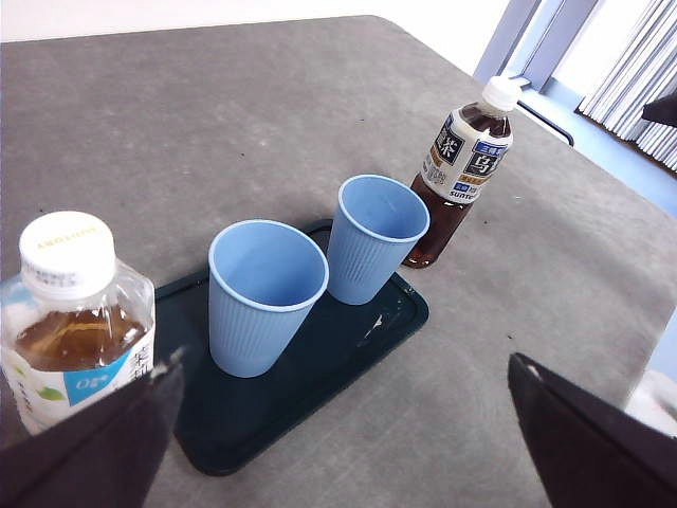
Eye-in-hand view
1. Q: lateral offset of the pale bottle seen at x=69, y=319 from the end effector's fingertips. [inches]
4.2in left
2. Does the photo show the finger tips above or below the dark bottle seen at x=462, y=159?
Below
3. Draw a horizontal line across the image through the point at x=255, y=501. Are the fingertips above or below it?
Above
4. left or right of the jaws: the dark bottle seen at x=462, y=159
Right
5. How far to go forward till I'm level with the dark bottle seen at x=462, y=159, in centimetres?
About 34.0cm
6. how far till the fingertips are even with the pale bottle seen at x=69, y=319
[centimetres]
About 6.0cm
